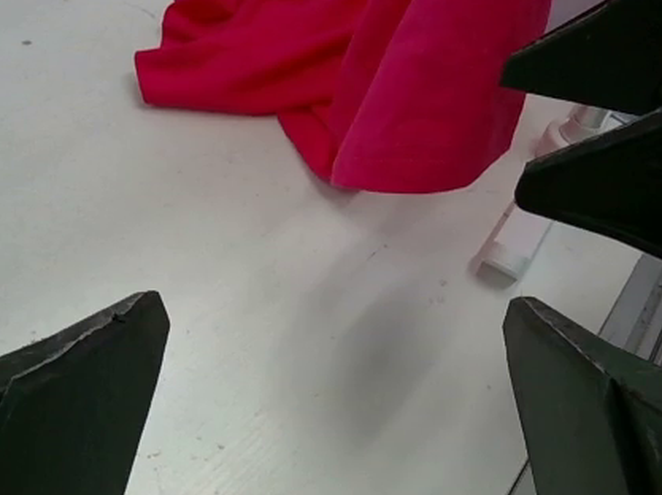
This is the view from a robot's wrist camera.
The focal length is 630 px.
The red shirt at x=415, y=27 lies roughly 154 mm from the fingertips.
